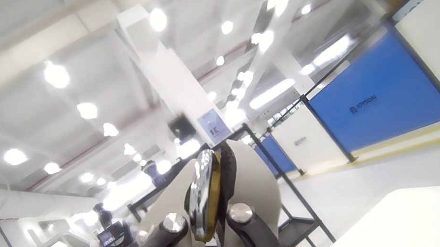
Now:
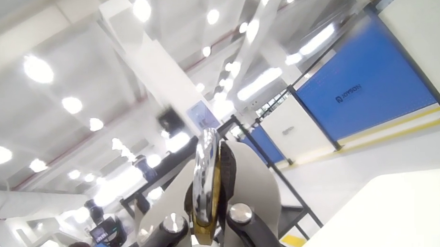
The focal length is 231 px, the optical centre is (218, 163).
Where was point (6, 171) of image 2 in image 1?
[21, 172]
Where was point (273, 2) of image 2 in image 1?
[288, 13]
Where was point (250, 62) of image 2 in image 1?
[263, 72]
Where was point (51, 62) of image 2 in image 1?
[69, 68]
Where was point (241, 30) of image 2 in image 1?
[253, 41]
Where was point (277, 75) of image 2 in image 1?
[290, 85]
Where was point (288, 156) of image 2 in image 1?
[299, 166]
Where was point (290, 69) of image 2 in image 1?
[303, 79]
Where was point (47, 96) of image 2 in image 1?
[63, 101]
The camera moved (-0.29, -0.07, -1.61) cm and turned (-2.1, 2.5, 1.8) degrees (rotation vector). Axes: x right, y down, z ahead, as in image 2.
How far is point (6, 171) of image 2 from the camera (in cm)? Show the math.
Same point in image 1: (21, 172)
Lens distortion: too large to triangulate
Depth by eye: about 480.5 cm
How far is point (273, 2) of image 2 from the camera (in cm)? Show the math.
Same point in image 1: (288, 13)
Lens distortion: small
Corrected for the turn = (288, 13) rotated by (2.1, -2.5, -1.8) degrees = (274, 1)
Shift in x = 274 - 273 = 1 px, too small to triangulate
Depth by eye: about 474.0 cm
